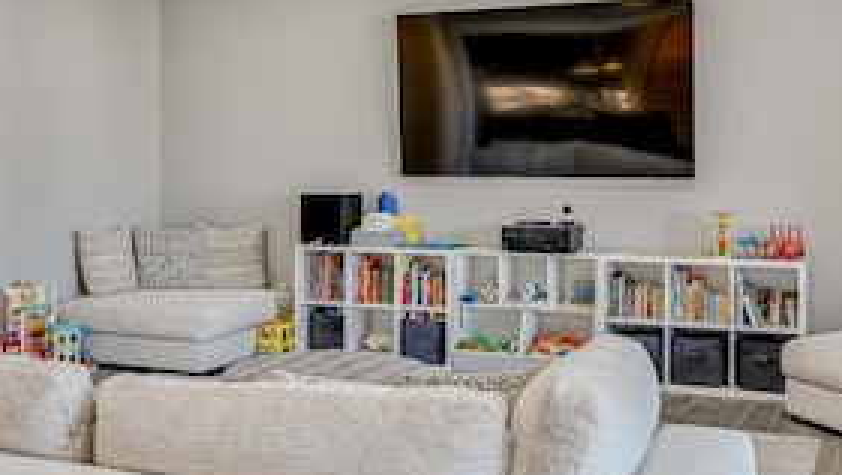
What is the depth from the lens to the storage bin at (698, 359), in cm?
563.7
